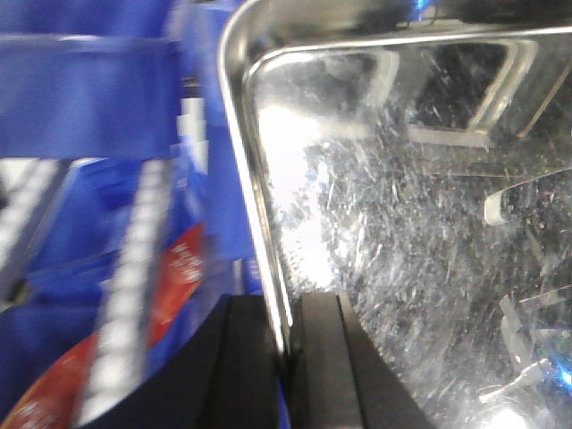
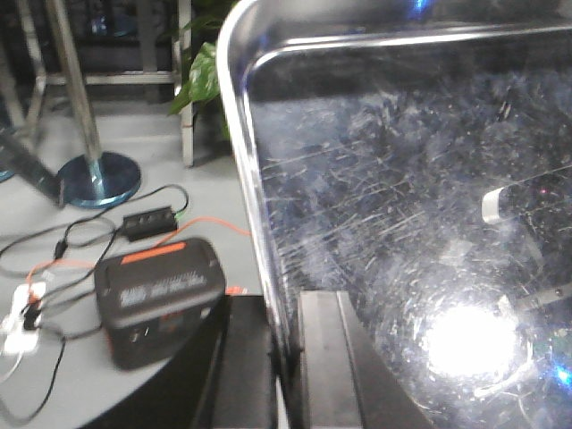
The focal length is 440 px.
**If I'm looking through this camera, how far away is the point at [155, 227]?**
143.4 cm from the camera.

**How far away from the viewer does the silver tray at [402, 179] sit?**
About 18.4 cm from the camera.

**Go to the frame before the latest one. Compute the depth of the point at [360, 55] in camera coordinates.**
About 17.3 cm from the camera.

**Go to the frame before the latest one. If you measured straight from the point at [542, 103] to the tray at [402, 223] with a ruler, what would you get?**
I get 9.8 cm.

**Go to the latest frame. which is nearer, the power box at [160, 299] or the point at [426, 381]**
Going with the point at [426, 381].

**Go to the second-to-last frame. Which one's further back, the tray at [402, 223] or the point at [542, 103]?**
It would be the point at [542, 103].

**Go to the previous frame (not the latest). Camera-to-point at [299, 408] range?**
That's 8.1 cm.

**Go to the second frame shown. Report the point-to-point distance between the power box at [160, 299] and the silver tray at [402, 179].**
roughly 109.6 cm

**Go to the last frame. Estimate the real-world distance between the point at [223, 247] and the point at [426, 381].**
About 136.4 cm.

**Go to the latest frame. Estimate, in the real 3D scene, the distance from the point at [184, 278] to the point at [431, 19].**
Roughly 111.7 cm in a straight line.

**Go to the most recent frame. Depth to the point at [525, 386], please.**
About 17.3 cm from the camera.

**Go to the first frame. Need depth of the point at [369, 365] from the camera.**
8.3 cm, roughly.

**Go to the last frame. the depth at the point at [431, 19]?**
The camera is 19.7 cm from the point at [431, 19].

